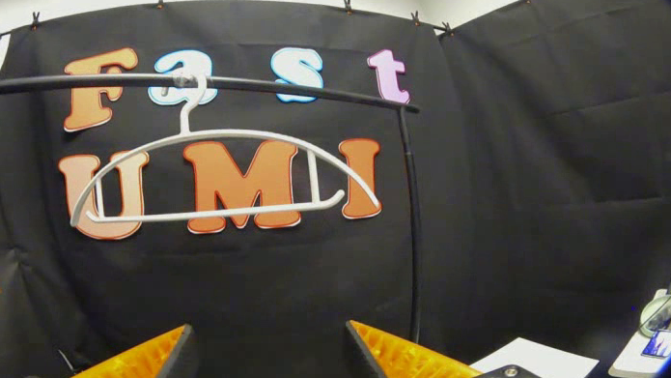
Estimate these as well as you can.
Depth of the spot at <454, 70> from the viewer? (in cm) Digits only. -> 140.2
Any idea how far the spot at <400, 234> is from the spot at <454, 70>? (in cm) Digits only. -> 97.9
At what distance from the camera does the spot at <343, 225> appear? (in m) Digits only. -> 1.050
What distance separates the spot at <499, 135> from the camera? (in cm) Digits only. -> 122.6
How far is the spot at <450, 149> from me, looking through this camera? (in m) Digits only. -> 1.314
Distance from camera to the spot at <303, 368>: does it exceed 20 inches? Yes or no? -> Yes.
